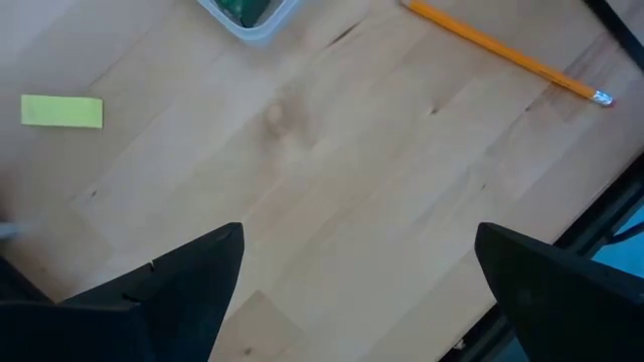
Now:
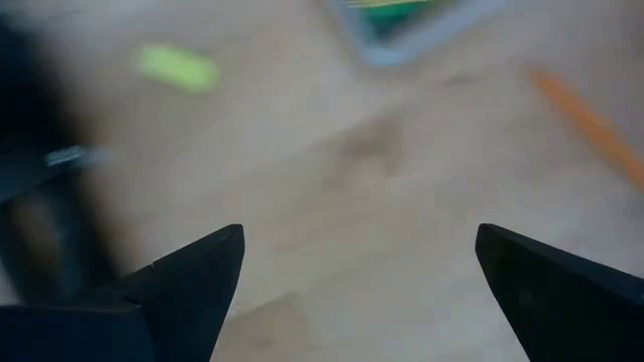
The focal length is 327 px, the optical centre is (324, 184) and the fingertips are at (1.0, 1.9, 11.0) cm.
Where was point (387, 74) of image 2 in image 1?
[271, 52]
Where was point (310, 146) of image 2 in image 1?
[225, 141]
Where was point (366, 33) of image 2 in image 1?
[230, 19]
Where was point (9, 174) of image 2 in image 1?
out of view
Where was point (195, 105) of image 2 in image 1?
[99, 138]
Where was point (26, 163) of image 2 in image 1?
out of view
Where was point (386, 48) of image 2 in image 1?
[257, 27]
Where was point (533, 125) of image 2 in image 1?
[427, 54]
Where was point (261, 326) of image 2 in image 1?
[240, 331]
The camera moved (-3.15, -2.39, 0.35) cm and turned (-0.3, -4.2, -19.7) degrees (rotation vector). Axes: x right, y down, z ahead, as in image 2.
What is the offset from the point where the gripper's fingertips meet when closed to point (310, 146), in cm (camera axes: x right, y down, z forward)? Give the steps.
Same point in image 1: (225, 141)
Lens distortion: small
Corrected for the turn = (225, 141) rotated by (0.3, 4.2, 19.7) degrees = (270, 114)
Parallax in x = 270 − 310 = -40 px
Pixels from centre = 270 − 324 = -54 px
Depth = (focal length × move right − pixels from centre × move ahead) / parallax = (327 × (-3.15) − (-54) × 0.35) / (-40) = (-1030.05 − (-18.9)) / (-40) = -1011.15 / (-40) = 25.3 cm
Right of the camera = (x − centre x) × depth / focal length = (310 − 324) × 25.3 / 327 = -1.1 cm
Down from the camera = (y − centre y) × depth / focal length = (146 − 184) × 25.3 / 327 = -2.9 cm
From the fingertips = (right, down, depth) − fingertips = (-1.1, -2.9, 25.3) − (1.0, 1.9, 11.0) = (-2.1, -4.8, 14.3) cm
Between the fingers? no
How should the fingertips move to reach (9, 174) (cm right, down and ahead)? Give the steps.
Same point in image 1: out of view, so can't triangulate
Depth by eye ≈ 21.7 cm
Right of the camera ≈ -21.2 cm
Down from the camera ≈ -0.7 cm
From the fingertips = (right, down, depth) − fingertips = (-21.2, -0.7, 21.7) − (1.0, 1.9, 11.0) = (-22.2, -2.6, 10.7) cm
Between the fingers? no
